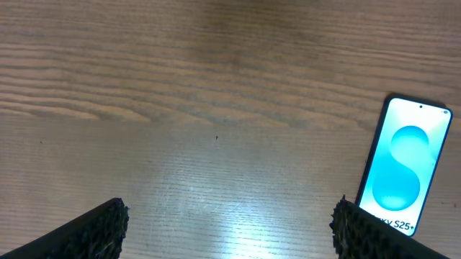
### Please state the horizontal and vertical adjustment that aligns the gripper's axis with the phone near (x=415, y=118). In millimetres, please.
Shift 208 mm right and 32 mm down.

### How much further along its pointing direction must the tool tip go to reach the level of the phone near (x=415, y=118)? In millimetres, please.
About 172 mm along the axis.

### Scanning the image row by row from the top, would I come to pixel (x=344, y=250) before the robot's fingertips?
No.

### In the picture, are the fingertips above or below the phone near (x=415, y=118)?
The fingertips appear below the phone near (x=415, y=118) in the picture.

